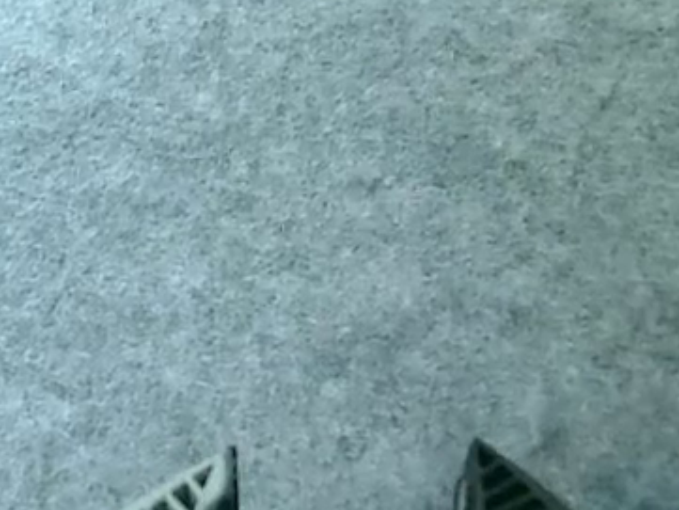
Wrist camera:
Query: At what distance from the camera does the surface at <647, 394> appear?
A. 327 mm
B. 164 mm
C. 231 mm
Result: B.
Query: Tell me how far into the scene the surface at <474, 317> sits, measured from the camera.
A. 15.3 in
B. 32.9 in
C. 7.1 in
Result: C.
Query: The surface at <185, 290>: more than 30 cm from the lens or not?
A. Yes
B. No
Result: B.
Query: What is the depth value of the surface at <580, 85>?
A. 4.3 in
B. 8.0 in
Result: B.
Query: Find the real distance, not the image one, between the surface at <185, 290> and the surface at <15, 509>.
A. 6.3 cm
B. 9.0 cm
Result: A.
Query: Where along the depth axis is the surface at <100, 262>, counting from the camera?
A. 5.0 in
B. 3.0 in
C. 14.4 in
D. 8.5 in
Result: D.
